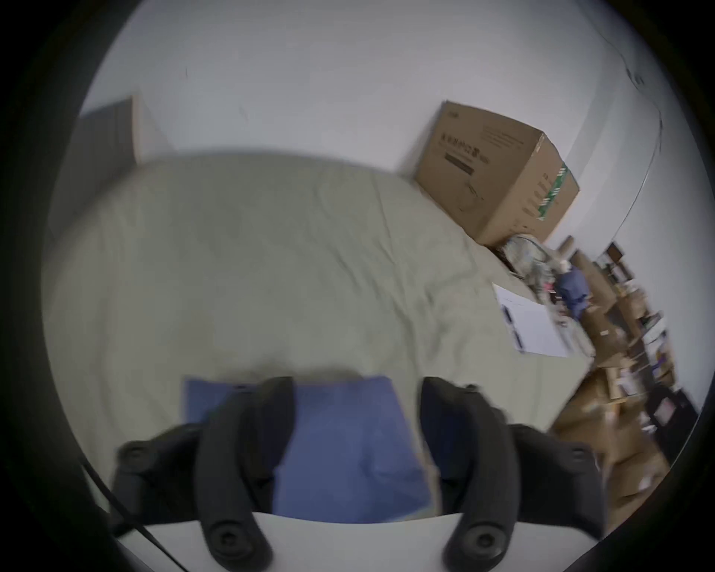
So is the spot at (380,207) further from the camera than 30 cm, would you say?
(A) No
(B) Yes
B
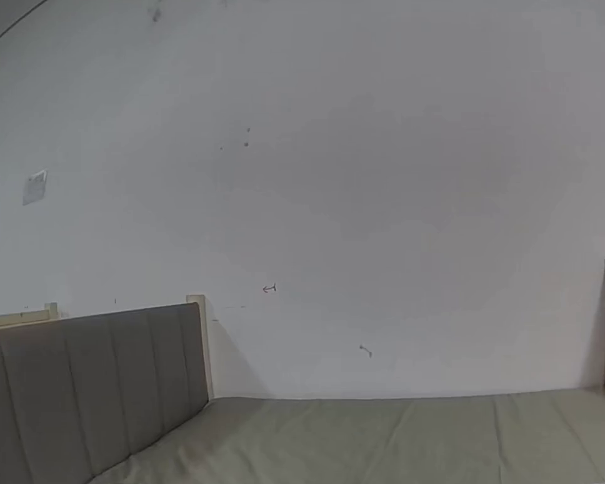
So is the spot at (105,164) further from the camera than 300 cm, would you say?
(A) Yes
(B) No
B
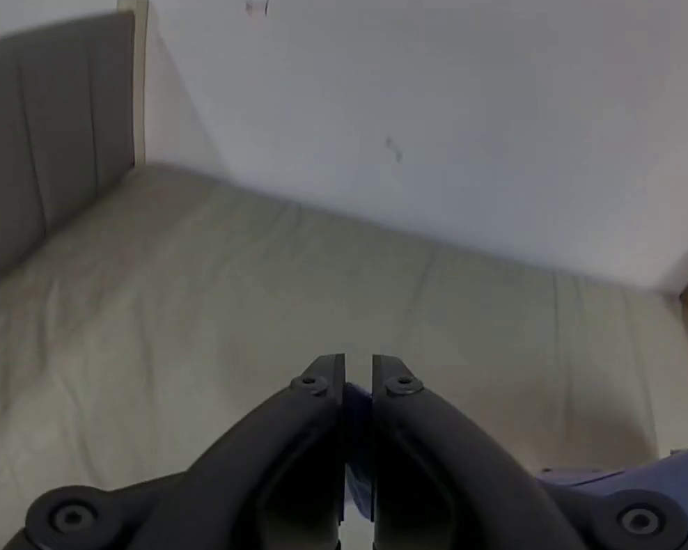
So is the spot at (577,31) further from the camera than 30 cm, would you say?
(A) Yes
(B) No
A
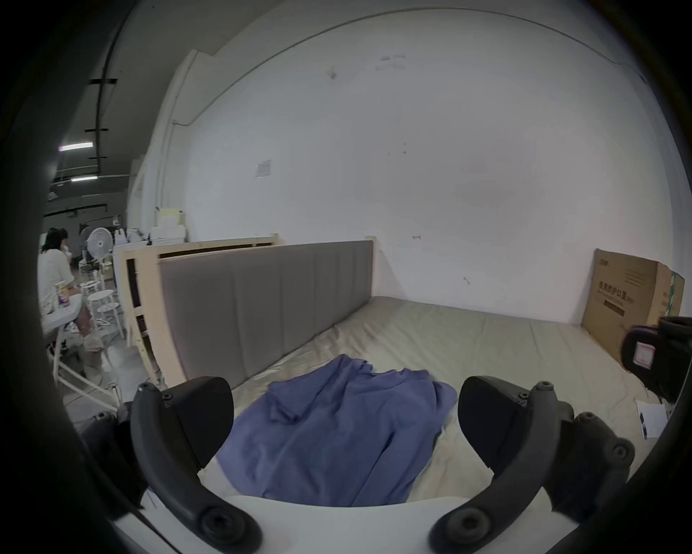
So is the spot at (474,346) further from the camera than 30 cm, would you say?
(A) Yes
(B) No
A
